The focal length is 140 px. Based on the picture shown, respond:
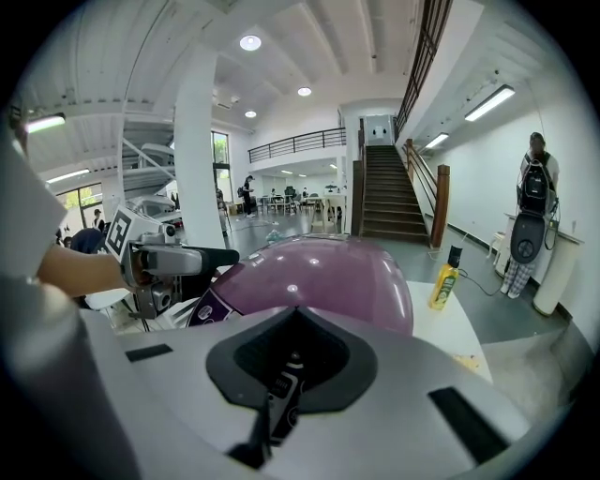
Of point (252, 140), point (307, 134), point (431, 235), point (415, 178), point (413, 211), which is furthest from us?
point (252, 140)

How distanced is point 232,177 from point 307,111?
5.028 meters

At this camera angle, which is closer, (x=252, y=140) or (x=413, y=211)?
(x=413, y=211)

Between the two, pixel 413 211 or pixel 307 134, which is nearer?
pixel 413 211

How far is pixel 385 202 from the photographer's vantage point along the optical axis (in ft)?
9.125

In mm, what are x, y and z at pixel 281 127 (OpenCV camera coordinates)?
(-917, -5576, 6092)

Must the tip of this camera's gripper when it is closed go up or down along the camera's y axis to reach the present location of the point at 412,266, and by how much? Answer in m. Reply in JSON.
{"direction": "down", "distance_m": 0.299}

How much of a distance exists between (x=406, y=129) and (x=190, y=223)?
497.7 cm

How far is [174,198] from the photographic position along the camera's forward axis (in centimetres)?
474.1

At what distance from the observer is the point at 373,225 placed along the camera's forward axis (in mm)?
2500

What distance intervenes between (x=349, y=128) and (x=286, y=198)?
4.215 metres

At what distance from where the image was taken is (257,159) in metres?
7.120

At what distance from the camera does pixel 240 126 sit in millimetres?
6129

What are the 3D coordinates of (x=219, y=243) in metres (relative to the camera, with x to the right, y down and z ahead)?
(-0.715, 0.047, 1.169)

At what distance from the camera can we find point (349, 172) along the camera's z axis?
2.142 meters

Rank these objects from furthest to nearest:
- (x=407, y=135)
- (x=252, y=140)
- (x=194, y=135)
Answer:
(x=252, y=140) → (x=407, y=135) → (x=194, y=135)

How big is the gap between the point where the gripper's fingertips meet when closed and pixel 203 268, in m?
0.089

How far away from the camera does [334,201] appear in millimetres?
2387

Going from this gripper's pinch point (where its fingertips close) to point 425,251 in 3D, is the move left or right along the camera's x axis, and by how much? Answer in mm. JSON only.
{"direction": "right", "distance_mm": 1916}

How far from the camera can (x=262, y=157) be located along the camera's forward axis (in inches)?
274.75

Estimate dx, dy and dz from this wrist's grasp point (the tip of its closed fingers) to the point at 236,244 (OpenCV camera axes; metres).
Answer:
(-1.232, 0.069, 2.539)

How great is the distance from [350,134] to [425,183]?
1844 mm

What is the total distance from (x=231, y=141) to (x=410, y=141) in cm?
776.3

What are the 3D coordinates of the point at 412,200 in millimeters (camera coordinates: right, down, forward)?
(2445, -820, 2537)

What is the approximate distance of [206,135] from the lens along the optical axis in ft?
2.869

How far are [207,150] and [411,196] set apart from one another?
3.649m

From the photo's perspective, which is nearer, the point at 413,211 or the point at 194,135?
the point at 194,135
